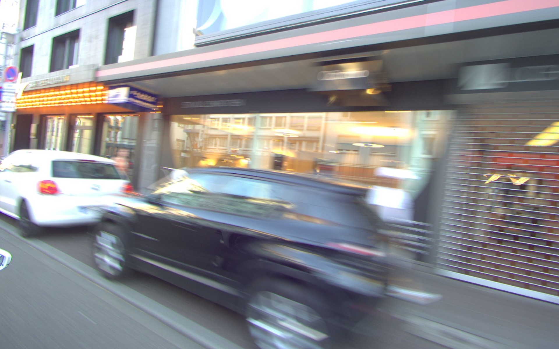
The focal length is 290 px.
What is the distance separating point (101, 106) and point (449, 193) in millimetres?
12549

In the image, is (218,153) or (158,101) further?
(218,153)

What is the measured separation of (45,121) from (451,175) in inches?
729

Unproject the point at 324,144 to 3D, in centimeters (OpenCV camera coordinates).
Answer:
(193, -159, 1257)

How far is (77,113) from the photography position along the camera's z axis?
12.7 metres

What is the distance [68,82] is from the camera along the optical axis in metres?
9.24

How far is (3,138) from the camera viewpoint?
19.2m

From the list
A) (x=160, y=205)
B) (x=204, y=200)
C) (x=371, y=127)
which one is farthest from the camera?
(x=371, y=127)

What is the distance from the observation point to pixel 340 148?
38.5 feet

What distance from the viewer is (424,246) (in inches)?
209

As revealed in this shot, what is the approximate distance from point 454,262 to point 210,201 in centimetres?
572

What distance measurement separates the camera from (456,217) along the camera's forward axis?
5878mm

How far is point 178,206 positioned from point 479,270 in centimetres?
606

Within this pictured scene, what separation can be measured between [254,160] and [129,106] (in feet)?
13.8

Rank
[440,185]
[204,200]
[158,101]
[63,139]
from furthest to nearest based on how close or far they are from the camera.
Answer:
[63,139]
[158,101]
[440,185]
[204,200]

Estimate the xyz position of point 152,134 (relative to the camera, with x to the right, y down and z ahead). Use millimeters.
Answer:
(-4328, -1558, 9713)

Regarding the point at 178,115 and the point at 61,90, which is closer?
the point at 178,115

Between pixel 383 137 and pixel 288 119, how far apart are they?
347 cm

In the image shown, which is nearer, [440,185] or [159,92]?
[440,185]

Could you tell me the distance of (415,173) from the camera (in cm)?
566

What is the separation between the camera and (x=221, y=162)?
40.3ft

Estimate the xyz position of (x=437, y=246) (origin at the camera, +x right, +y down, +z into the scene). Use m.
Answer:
(2.85, 1.11, 5.20)

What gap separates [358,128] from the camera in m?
8.26
